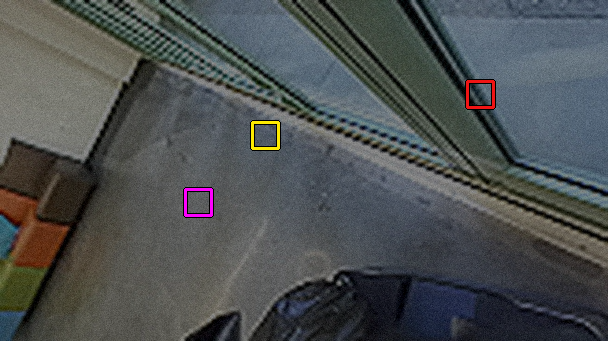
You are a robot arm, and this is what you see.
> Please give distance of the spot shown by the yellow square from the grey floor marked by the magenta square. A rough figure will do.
Approximately 65 cm
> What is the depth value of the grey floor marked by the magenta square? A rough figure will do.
Approximately 216 cm
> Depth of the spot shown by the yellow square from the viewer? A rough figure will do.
Approximately 193 cm
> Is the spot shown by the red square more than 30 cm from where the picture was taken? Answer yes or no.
Yes
